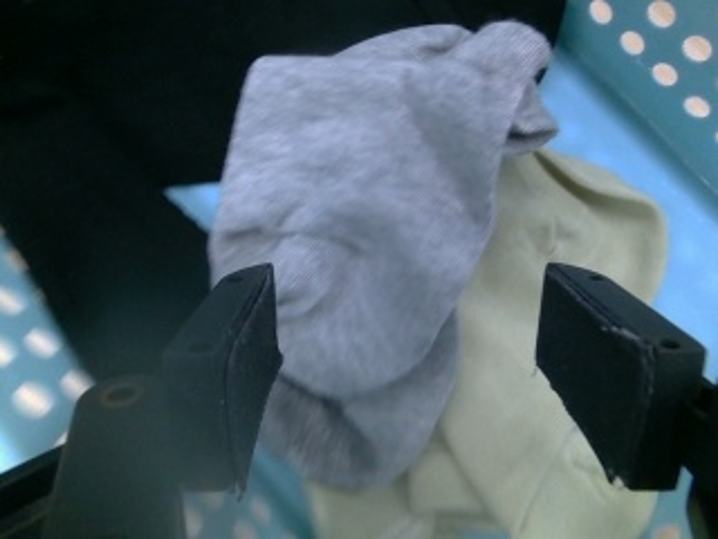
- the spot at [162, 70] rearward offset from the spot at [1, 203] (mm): 26
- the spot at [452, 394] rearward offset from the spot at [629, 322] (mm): 87
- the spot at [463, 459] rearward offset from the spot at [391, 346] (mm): 24
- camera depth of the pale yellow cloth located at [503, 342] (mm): 166
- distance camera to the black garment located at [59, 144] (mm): 168
